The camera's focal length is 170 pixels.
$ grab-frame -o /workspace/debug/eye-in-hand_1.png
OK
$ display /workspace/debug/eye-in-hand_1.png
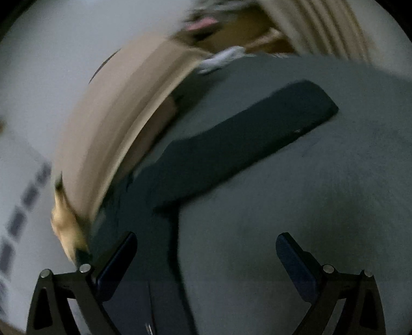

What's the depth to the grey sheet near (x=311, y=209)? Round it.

I'd say 0.15 metres.

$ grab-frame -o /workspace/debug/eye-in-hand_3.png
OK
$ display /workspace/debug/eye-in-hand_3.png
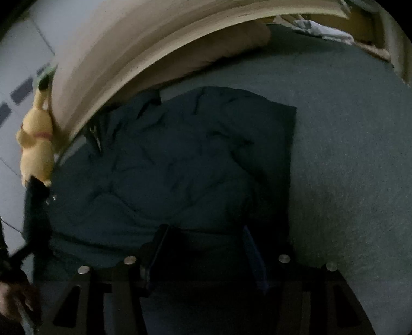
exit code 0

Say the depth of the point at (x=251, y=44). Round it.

Approximately 0.32 metres.

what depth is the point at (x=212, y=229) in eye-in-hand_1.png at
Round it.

About 0.22 metres from the camera.

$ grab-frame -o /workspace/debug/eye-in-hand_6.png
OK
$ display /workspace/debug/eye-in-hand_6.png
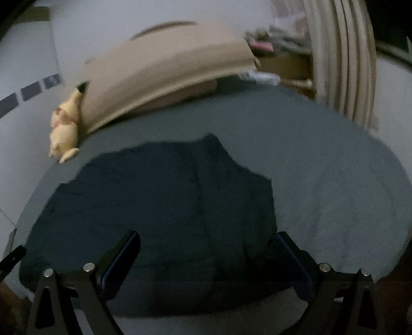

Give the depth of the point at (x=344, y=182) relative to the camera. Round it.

It's 0.23 metres away.

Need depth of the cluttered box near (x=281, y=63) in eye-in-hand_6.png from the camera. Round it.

About 1.13 metres.

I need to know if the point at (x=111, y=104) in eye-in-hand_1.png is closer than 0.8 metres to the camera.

Yep

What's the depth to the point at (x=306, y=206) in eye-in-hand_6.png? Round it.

Roughly 0.22 metres.

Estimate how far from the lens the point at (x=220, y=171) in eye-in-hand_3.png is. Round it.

Close to 0.13 metres.

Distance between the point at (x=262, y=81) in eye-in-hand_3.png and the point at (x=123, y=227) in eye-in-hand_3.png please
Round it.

It comes to 0.24 metres.

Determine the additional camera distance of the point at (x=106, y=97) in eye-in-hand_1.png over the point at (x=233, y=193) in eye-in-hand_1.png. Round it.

Approximately 0.28 metres.

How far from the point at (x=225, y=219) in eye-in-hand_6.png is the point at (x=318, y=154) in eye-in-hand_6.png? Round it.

Roughly 0.29 metres.

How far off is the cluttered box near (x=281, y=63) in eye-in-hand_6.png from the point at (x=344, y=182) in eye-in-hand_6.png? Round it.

roughly 1.36 metres

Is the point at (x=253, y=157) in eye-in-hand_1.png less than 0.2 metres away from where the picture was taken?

Nope

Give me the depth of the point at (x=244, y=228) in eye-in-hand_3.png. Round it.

The depth is 0.11 metres.

